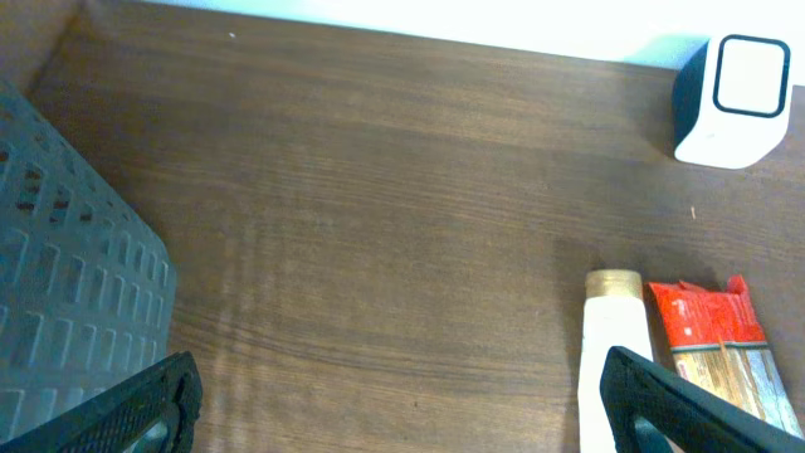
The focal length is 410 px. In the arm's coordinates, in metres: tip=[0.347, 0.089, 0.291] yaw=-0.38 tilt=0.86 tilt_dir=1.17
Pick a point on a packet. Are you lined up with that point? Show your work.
Packet: at (717, 337)
Spot straight below the gripper: (396, 393)
Error right in the picture ≈ 0.275 m
Error up in the picture ≈ 0.043 m
Picture right, in the arm's axes = (cos(yaw), sin(yaw)) = (cos(-0.38), sin(-0.38)) = (0.929, -0.371)
Picture up, in the arm's axes = (-sin(yaw), cos(yaw)) = (0.371, 0.929)
Move = error right · picture right + error up · picture up = 0.275 · (0.929, -0.371) + 0.043 · (0.371, 0.929) = (0.271, -0.062) m
Target = tip + move = (0.347, 0.089) + (0.271, -0.062) = (0.618, 0.027) m
Length of the move = √(0.271² + (-0.062)²) = 0.278 m
Lined up (within 0.02 m)? 0.278 ≥ 0.02, so no
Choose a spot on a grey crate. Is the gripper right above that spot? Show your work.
Grey crate: at (88, 274)
Spot straight below the gripper: (396, 393)
Error right in the picture ≈ -0.203 m
Error up in the picture ≈ 0.068 m
Picture right, in the arm's axes = (cos(yaw), sin(yaw)) = (cos(-0.38), sin(-0.38)) = (0.929, -0.371)
Picture up, in the arm's axes = (-sin(yaw), cos(yaw)) = (0.371, 0.929)
Move = error right · picture right + error up · picture up = -0.203 · (0.929, -0.371) + 0.068 · (0.371, 0.929) = (-0.163, 0.138) m
Target = tip + move = (0.347, 0.089) + (-0.163, 0.138) = (0.184, 0.227) m
Length of the move = √((-0.163)² + 0.138²) = 0.214 m
Lined up (within 0.02 m)? 0.214 ≥ 0.02, so no
